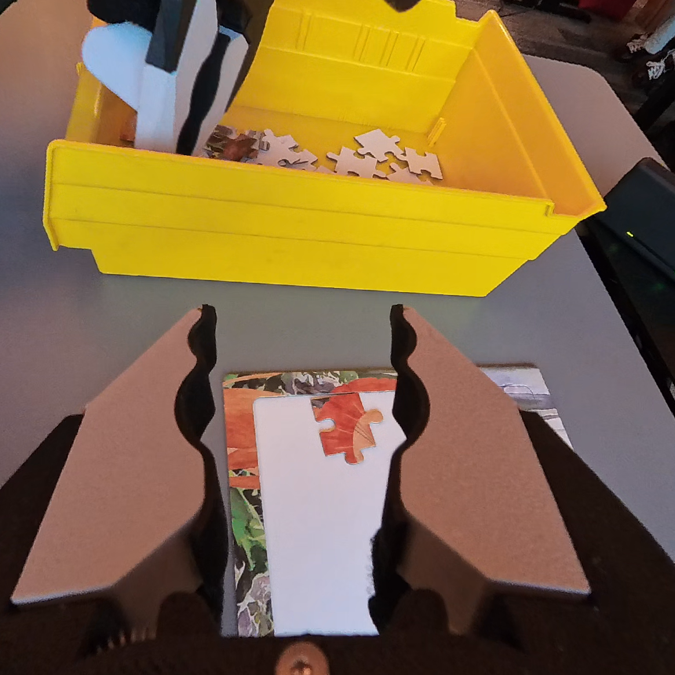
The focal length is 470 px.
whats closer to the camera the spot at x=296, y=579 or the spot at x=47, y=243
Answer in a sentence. Depth-wise, of the spot at x=296, y=579 and the spot at x=47, y=243, the nearer is the spot at x=296, y=579.
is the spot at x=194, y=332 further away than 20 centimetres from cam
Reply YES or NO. NO
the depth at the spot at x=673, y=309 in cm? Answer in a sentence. The spot at x=673, y=309 lies at roughly 41.2 centimetres from the camera.
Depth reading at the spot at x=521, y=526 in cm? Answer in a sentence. The scene depth at the spot at x=521, y=526 is 7.1 centimetres.
